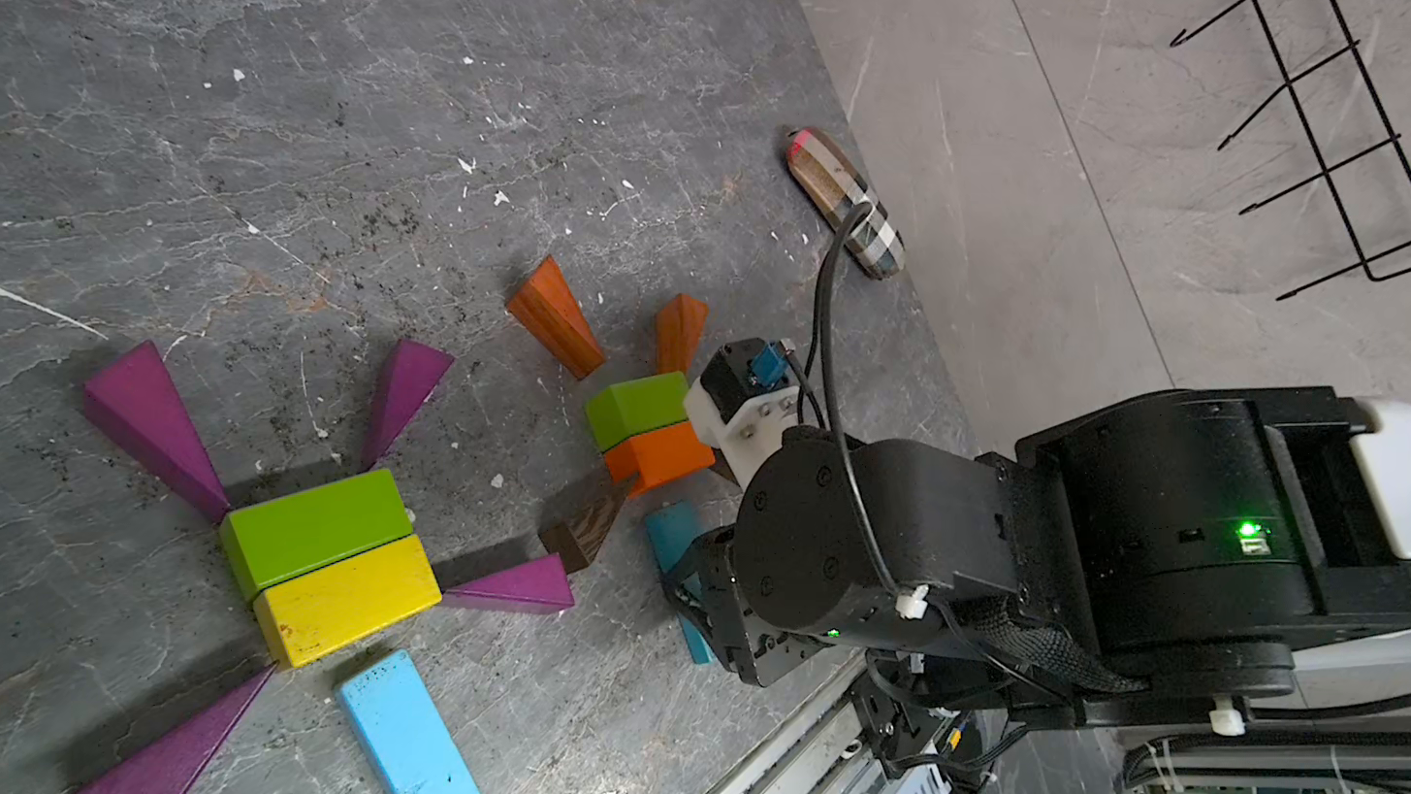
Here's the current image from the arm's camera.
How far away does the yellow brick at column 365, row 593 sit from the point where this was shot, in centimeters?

approximately 25.7 centimeters

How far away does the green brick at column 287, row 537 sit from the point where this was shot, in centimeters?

approximately 24.5 centimeters

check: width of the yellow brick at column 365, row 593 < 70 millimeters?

yes

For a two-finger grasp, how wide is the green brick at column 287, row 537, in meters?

approximately 0.028 meters

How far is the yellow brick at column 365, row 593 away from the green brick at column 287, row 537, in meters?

approximately 0.034 meters

